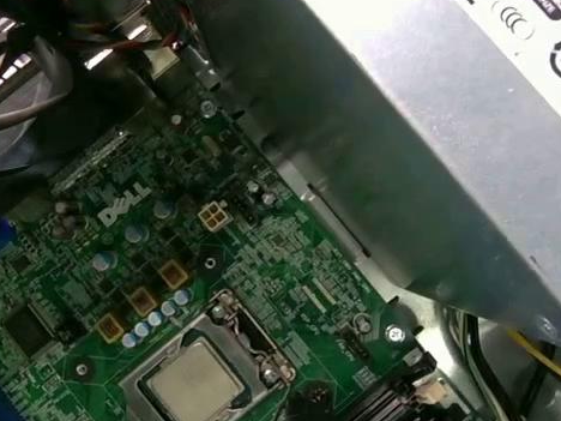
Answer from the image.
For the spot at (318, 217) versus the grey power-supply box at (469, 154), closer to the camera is the grey power-supply box at (469, 154).
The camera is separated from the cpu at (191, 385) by 8.1 inches.
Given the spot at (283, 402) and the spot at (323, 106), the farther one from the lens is the spot at (283, 402).
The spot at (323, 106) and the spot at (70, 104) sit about 3.4 inches from each other.
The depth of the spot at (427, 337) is 8.7 inches.
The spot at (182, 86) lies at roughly 8.5 inches from the camera.
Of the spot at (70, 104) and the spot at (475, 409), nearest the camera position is the spot at (70, 104).
